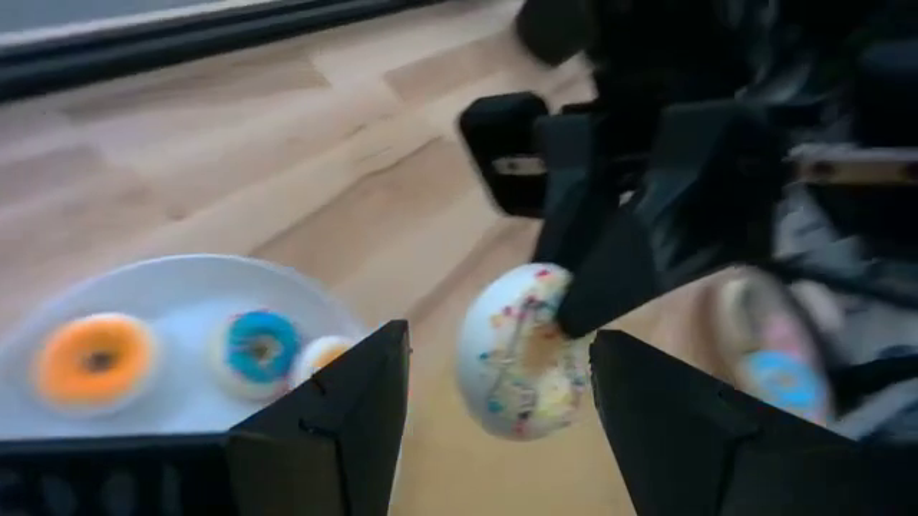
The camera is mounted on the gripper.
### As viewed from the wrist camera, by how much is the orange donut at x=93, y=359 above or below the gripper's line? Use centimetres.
6 down

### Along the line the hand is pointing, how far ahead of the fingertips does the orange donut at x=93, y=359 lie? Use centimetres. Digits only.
9

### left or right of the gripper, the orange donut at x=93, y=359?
left

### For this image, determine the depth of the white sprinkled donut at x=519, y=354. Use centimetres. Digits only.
12

